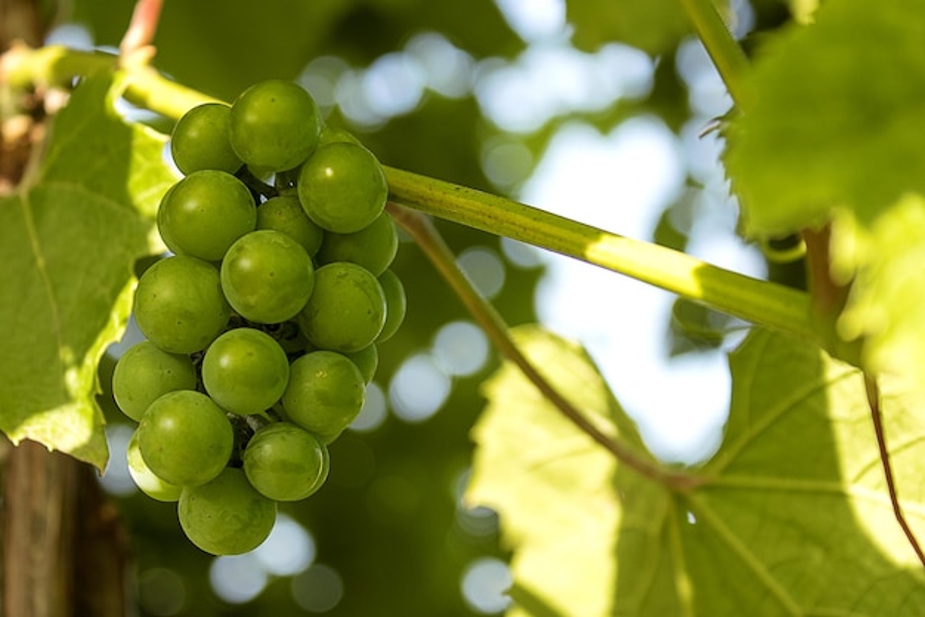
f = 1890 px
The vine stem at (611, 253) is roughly 0.6 centimeters across.
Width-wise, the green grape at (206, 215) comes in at 1.7 centimeters.
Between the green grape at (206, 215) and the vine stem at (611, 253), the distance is 7.2 centimeters.
